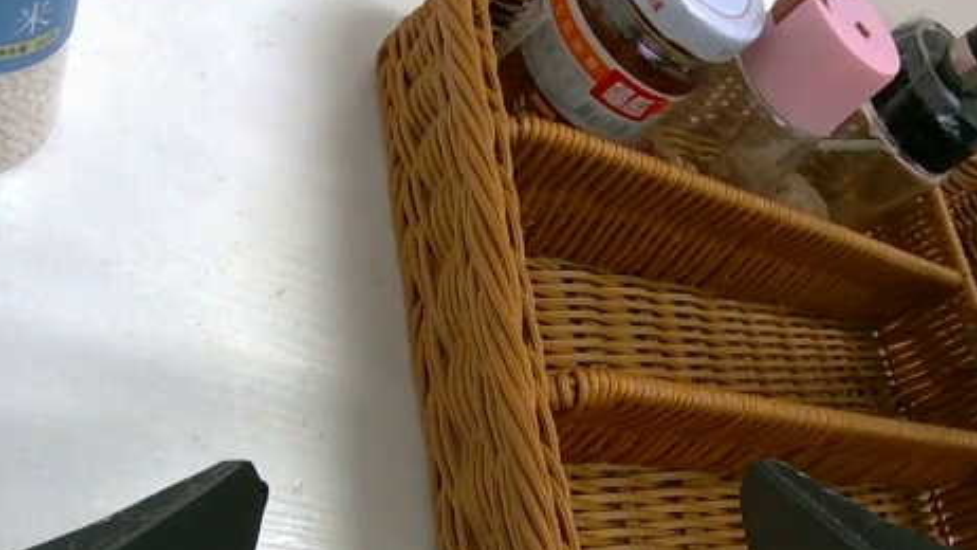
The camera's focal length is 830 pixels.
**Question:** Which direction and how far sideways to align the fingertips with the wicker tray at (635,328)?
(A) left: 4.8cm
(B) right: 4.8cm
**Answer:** B

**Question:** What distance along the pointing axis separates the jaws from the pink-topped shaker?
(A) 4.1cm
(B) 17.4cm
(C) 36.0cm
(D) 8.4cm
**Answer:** B

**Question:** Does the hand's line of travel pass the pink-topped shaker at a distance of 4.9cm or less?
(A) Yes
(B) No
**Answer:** B

